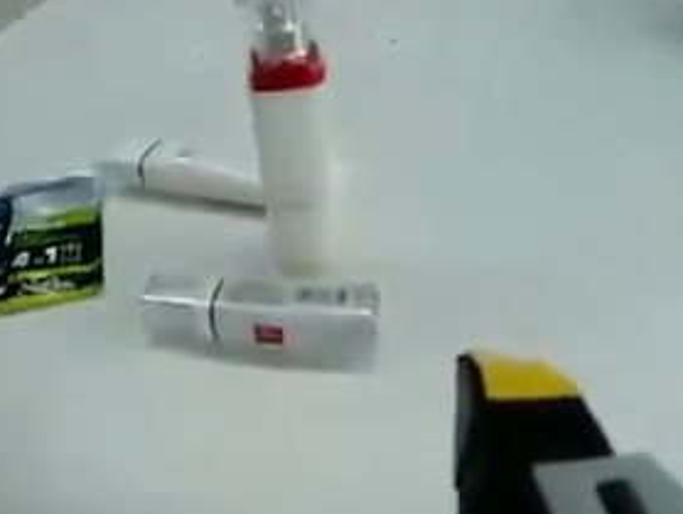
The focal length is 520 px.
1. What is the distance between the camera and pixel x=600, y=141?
388 mm.
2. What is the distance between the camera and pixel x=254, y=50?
228 mm.
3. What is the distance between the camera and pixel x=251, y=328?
256 mm.
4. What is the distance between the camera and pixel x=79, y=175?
390 mm.
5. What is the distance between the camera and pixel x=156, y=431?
231 mm.
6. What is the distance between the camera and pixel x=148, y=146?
366 mm.
